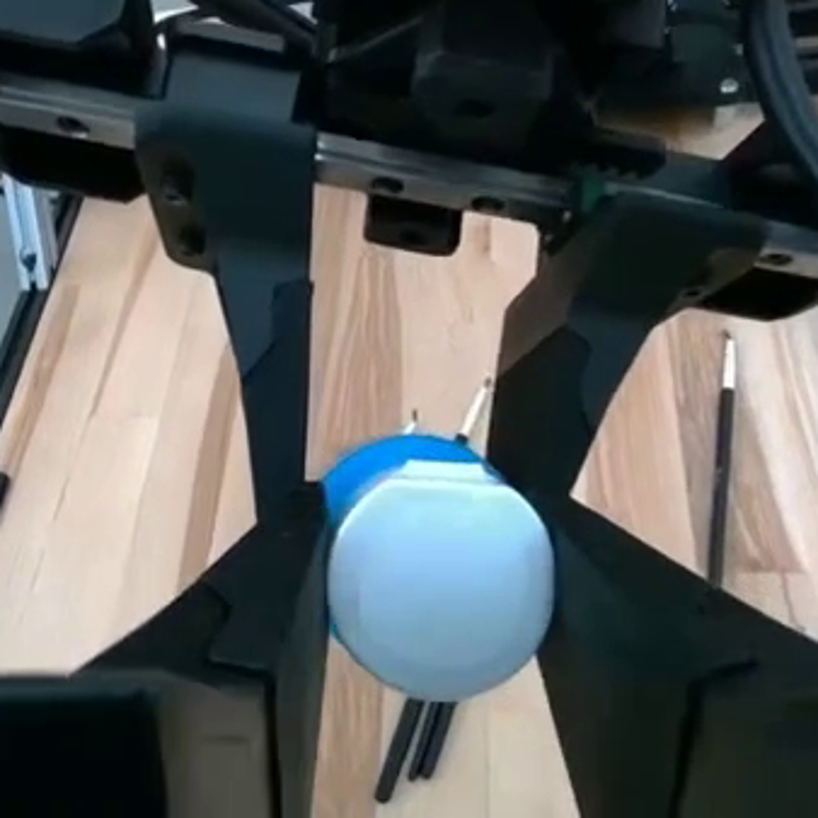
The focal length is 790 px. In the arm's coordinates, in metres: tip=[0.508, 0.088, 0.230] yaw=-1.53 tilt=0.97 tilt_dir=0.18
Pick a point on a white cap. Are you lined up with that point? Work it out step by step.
White cap: pixel (439, 555)
Going straight down, the gripper lands at: (434, 520)
Offset right in the picture ≈ 0.003 m
Offset up in the picture ≈ -0.012 m
Picture right, in the arm's axes = (cos(yaw), sin(yaw)) = (cos(-1.53), sin(-1.53)) = (0.041, -0.999)
Picture up, in the arm's axes = (-sin(yaw), cos(yaw)) = (0.999, 0.041)
Move = offset right × picture right + offset up × picture up = 0.003 × (0.041, -0.999) + (-0.012) × (0.999, 0.041) = (-0.012, -0.003) m
Goal = tip + move = (0.508, 0.088) + (-0.012, -0.003) = (0.496, 0.085) m
Distance to move = √((-0.012)² + (-0.003)²) = 0.012 m
Lined up (within 0.02 m)? 0.012 < 0.02, so yes
